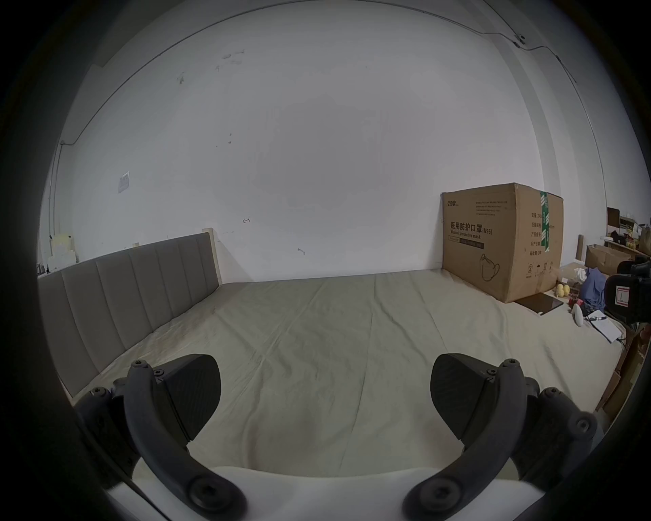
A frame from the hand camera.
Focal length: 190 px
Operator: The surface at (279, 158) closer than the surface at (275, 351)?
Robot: no
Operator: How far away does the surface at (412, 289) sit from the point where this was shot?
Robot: Somewhere near 32.7 inches.
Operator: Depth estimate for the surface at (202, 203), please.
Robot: 42.3 inches or so.
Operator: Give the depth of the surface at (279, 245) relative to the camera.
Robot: Somewhere near 44.7 inches.
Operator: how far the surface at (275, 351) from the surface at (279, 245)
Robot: Just about 29.5 inches.
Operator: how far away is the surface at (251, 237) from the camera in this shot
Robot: 44.4 inches.
